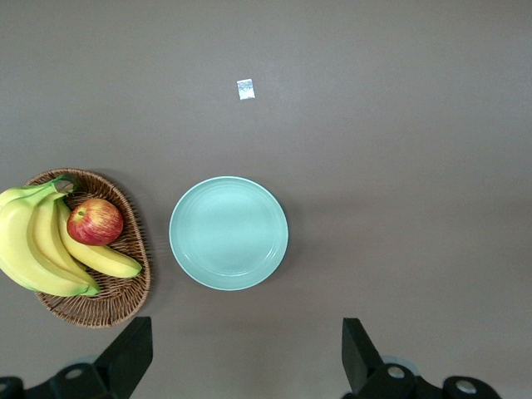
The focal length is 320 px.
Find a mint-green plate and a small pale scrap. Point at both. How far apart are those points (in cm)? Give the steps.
Mint-green plate: at (228, 222), depth ≈ 55.6 cm
Small pale scrap: at (246, 91), depth ≈ 52.0 cm
Offset across the image ≈ 21.6 cm
Depth offset = 55.6 − 52.0 = 3.6 cm
Straight-line distance = √(offset across the image² + depth offset²) = √(21.6² + 3.6²) = 21.9 cm
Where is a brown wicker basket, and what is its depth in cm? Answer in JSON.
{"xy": [120, 298], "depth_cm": 57.2}
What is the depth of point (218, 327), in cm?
59.7
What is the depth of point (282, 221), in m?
0.540
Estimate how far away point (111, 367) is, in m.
0.113
